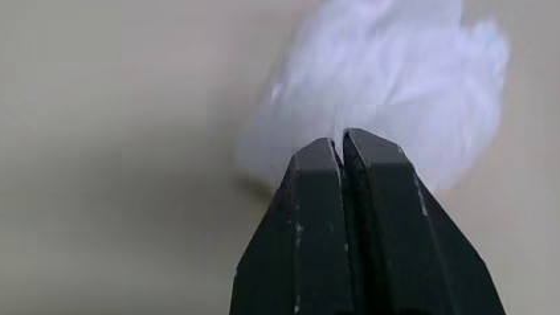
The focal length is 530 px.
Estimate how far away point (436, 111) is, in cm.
12.0
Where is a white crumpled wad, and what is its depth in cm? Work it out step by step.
Pixel: (379, 80)
Edges: (267, 84), (501, 94)
Apparent span = sqrt((501 - 267)^2 + (94 - 84)^2) = 234 px
Actual span: about 5.6 cm
Distance from the camera = focal length * actual span / apparent span = 530 * 5.6 / 234 = 12.7 cm
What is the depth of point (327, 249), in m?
0.063
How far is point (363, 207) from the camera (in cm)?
7.1
